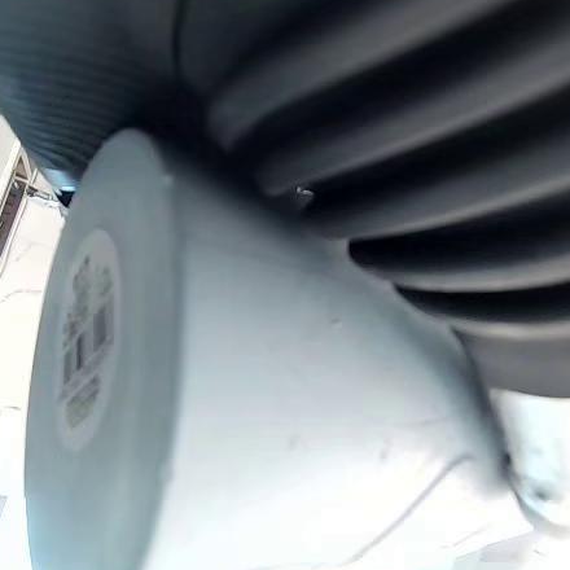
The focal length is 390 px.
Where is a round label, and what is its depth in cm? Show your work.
Location: (90, 316)
Opposite edges: (80, 449), (98, 230)
Apparent size = √((98 − 80)² + (449 − 230)²) = 220 px
Real size ≈ 4.1 cm
Depth = focal length × real size ÷ apparent size = 390 × 4.1 ÷ 220 = 7.3 cm
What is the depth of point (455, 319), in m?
0.068
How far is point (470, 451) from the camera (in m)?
0.078
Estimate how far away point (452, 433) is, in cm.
7.6
